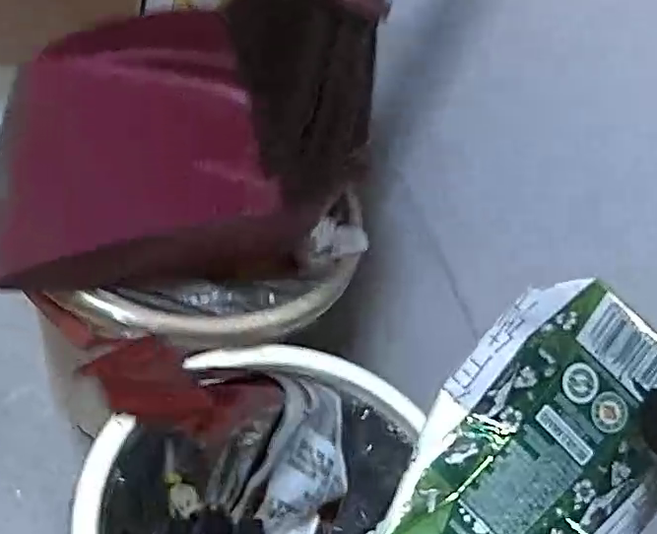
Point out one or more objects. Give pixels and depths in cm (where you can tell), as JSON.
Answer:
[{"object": "maroon dustpan", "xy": [124, 159], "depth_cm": 39.2}, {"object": "dark red wrapper", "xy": [164, 395]}, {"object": "broom", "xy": [321, 40], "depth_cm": 29.2}, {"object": "white bin", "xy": [85, 503], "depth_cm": 27.3}]

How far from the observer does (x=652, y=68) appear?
0.274 meters

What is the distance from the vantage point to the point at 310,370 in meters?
0.385

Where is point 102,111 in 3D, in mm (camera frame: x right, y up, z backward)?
(-163, 122, -424)

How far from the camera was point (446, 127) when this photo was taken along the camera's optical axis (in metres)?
0.438

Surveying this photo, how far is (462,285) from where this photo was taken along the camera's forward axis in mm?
426

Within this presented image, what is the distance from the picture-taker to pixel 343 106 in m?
0.291

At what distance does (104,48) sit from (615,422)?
47.5 centimetres

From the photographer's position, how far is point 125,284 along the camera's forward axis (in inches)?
13.84

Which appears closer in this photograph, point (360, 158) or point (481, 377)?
point (481, 377)

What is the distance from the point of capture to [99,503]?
0.905ft

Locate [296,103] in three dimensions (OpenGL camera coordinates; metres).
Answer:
(-0.015, 0.090, -0.324)

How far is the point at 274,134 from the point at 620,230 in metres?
0.208

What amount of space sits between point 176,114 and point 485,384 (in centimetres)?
34.4

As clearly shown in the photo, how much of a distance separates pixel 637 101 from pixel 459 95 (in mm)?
158

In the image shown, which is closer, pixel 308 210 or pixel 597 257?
pixel 597 257

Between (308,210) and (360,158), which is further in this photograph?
(308,210)

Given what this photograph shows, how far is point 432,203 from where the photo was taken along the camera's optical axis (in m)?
0.457
